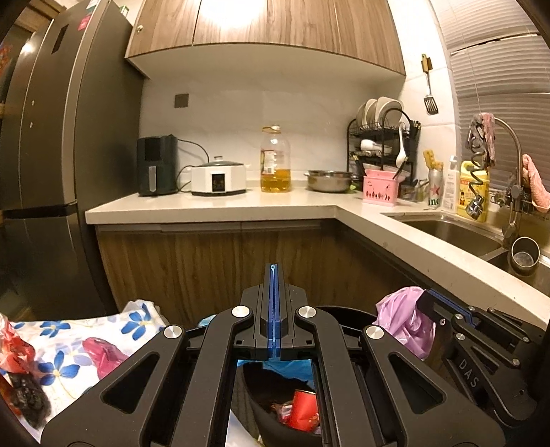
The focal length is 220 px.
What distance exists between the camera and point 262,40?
72.5 cm

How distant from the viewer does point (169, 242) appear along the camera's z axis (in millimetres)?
708

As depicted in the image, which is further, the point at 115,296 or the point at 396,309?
the point at 115,296

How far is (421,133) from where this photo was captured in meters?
0.871

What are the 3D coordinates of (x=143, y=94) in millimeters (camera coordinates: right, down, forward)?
(-818, -789, 974)

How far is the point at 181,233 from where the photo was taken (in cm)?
70.8

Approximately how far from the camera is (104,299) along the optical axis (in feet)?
2.234

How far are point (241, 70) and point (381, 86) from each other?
92.3 centimetres

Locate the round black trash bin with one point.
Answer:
(276, 427)

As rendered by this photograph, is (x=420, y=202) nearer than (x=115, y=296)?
No

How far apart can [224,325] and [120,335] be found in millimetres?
411

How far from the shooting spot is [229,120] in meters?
1.130

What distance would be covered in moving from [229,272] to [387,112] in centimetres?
104.4

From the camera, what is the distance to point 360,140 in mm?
1200

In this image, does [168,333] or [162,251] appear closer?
[168,333]

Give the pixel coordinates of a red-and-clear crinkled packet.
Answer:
[10,345]

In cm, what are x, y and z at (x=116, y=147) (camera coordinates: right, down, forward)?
(-78.2, -36.5, 80.3)

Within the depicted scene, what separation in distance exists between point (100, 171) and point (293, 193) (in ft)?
3.003

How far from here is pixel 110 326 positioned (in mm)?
316

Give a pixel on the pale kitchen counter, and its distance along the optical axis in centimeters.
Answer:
(212,206), 70.1 centimeters
